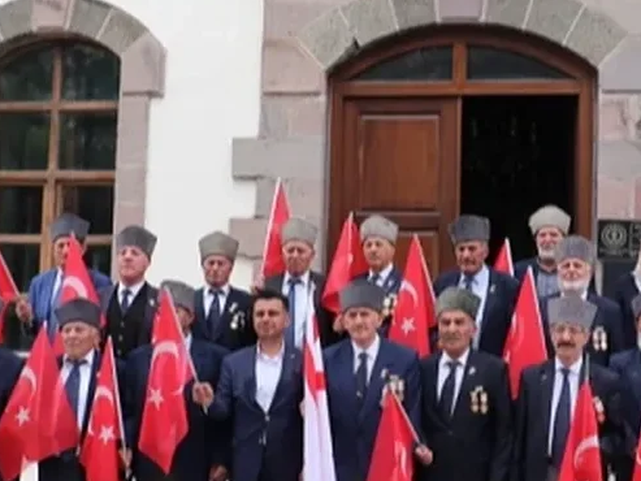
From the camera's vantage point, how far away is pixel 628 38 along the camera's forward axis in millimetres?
9399

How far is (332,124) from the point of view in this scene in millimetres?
10028

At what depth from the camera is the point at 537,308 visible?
694 centimetres

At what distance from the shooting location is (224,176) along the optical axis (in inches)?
395

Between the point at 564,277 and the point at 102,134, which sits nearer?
the point at 564,277

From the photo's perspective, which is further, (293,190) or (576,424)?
(293,190)

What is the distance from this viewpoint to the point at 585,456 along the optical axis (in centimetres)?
627

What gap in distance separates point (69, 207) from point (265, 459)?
4547 millimetres

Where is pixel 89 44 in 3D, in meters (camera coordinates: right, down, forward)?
(-1.79, -1.52, 10.66)

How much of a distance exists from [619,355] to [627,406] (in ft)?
1.00

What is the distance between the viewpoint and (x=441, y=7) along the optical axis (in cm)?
974

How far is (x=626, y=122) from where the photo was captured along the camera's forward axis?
30.6 feet

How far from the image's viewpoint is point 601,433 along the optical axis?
21.4ft

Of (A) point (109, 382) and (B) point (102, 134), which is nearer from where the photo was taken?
(A) point (109, 382)

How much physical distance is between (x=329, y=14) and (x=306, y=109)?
28.9 inches

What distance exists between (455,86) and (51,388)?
13.6 ft

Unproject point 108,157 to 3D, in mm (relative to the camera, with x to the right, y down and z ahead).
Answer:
(-1627, -638, 10554)

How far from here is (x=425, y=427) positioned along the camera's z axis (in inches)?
260

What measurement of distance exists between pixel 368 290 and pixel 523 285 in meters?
0.85

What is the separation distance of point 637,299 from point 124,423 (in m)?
2.70

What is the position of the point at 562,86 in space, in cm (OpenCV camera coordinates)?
(177, -113, 969)
